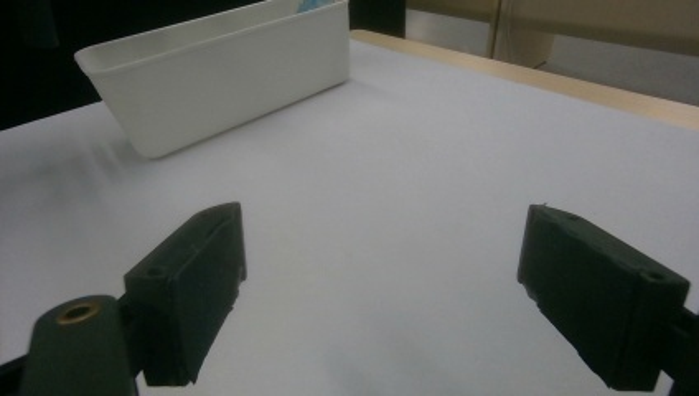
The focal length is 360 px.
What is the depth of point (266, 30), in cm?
35.6
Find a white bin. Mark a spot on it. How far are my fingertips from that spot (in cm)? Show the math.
Where the fingertips would meet: pixel (377, 218), depth: about 11.2 cm
White bin: pixel (190, 78), depth: about 33.5 cm
Forward = object depth - fingertip depth = 33.5 - 11.2 = 22.3 cm
Right of the fingertips: about -15.7 cm
Down from the fingertips: about -11.9 cm
Distance = sqrt(forward^2 + right^2 + down^2) = sqrt(22.3^2 + (-15.7)^2 + (-11.9)^2) = 29.8 cm
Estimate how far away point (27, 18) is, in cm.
27.7
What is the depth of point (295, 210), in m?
0.280
